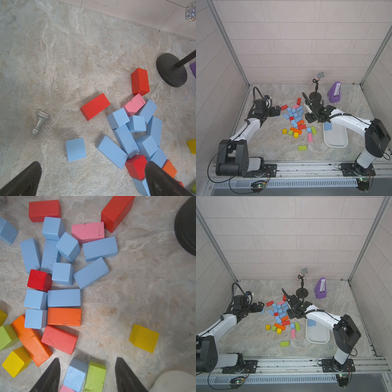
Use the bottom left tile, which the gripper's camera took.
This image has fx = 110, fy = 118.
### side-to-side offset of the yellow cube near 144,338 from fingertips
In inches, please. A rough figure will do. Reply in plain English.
The left-right offset of the yellow cube near 144,338 with respect to the end effector is 3 in right.

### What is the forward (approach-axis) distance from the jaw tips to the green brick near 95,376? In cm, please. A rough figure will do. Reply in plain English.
Depth-wise, along the approach, the green brick near 95,376 lies in front of the fingers by 5 cm.

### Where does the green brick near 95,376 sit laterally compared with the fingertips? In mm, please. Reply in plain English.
The horizontal offset in the image from the tool tip to the green brick near 95,376 is 12 mm right.

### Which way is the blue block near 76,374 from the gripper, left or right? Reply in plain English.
From the hand's current position, the blue block near 76,374 is to the left.

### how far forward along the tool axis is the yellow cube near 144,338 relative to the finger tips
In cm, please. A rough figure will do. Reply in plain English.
Moving straight along its axis, the tool tip reaches the level of the yellow cube near 144,338 after 6 cm.

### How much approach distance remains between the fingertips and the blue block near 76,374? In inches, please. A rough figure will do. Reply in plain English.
Along the tool axis, the blue block near 76,374 sits beyond the tool tip by 2 in.

